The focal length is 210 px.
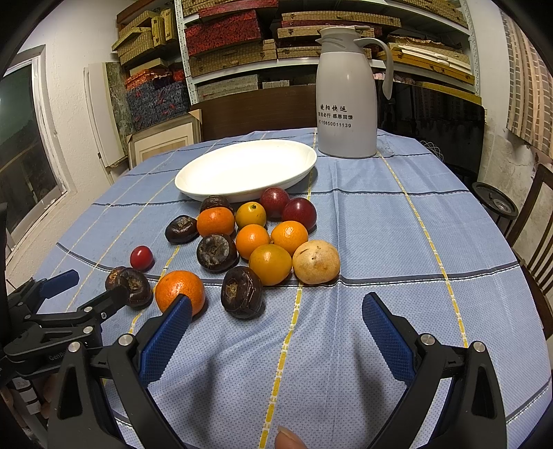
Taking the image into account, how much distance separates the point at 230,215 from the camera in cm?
24.0

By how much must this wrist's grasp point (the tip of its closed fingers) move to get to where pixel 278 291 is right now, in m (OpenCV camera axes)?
(-0.001, 0.015, 0.060)

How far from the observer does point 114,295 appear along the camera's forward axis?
0.126 meters

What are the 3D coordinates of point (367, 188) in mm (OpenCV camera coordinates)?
(141, -74, 310)

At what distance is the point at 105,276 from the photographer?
0.739 feet

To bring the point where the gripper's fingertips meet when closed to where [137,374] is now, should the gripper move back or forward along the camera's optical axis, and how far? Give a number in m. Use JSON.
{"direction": "back", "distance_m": 0.081}

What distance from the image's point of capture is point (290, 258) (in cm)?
19.0

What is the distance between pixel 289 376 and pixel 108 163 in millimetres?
1670

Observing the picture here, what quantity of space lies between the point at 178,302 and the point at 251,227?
5.01 inches

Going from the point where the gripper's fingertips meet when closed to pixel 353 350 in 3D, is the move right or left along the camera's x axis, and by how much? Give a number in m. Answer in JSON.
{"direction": "right", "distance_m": 0.055}

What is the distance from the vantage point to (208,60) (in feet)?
2.926

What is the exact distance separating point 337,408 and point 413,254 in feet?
0.562

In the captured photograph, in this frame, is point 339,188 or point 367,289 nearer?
point 367,289

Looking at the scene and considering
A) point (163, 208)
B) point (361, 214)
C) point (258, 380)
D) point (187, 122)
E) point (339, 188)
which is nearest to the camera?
point (258, 380)

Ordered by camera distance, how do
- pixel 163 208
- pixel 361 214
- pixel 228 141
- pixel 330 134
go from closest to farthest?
pixel 361 214 < pixel 163 208 < pixel 330 134 < pixel 228 141

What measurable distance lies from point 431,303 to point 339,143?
0.358 m

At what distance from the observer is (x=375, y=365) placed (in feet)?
0.399

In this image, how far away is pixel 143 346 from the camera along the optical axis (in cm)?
6.3

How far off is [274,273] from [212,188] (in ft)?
0.788

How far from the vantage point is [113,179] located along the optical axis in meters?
1.161

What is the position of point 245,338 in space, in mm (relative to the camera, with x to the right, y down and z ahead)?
(-26, 83, 156)

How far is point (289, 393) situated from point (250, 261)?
0.114 m

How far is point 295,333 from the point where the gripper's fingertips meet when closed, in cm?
4.9

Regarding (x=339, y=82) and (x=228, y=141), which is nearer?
(x=339, y=82)

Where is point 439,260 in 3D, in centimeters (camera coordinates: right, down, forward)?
(17.6, 2.7, 18.3)

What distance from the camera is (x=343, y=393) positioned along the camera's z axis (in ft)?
0.361
